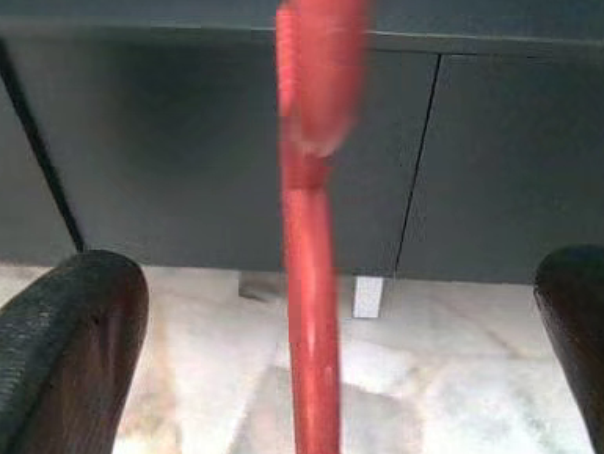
What is the distance between the camera and pixel (x=457, y=176)? I need it in cm. Round it. 64 centimeters
What is the distance between the camera and pixel (x=526, y=434)? I need it in cm. Round it. 87 centimeters
What is the distance between the camera and pixel (x=239, y=288)? I need it in cm. Round it. 101 centimeters
What is the distance between the camera and pixel (x=595, y=297)? I need it in cm. Round it. 8 centimeters
What is the distance between the camera and pixel (x=123, y=305)? I need it in cm. Round it. 8 centimeters
What is the distance between the camera and pixel (x=336, y=135)? I need it in cm. Round it. 10 centimeters
how far is pixel (x=595, y=297) from pixel (x=239, y=288) in real life
I need it in cm. Round it. 94 centimeters
